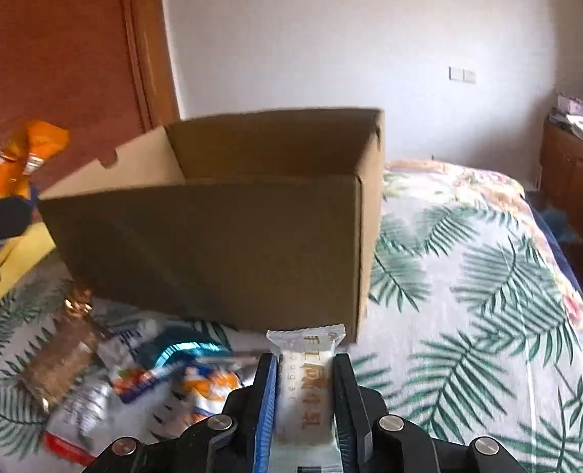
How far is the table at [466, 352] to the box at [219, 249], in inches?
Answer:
About 7.2in.
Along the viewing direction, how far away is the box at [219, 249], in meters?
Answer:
The camera is 0.191m from the box at [219, 249].
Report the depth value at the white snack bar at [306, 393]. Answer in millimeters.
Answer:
Close to 101mm.
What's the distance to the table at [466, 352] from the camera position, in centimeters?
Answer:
18.8cm from the camera.
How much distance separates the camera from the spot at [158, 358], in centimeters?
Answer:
I'd estimate 18.6cm.
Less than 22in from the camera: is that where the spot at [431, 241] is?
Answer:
yes
